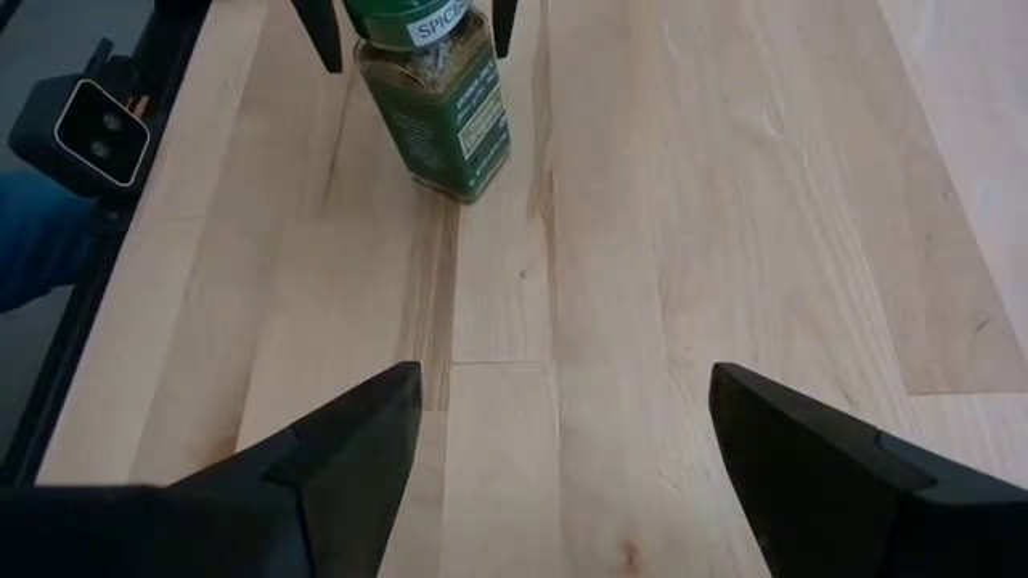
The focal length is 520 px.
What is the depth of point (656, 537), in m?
0.195
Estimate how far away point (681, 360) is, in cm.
22.2
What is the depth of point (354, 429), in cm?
7.4
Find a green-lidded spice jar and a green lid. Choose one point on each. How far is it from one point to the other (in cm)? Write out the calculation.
Green-lidded spice jar: pixel (426, 55), depth ≈ 18.6 cm
Green lid: pixel (402, 24), depth ≈ 17.5 cm
Offset in the image plane ≈ 0.8 cm
Depth offset = 18.6 − 17.5 = 1.1 cm
Distance = √(offset in the image plane² + depth offset²) = √(0.8² + 1.1²) = 1.4 cm
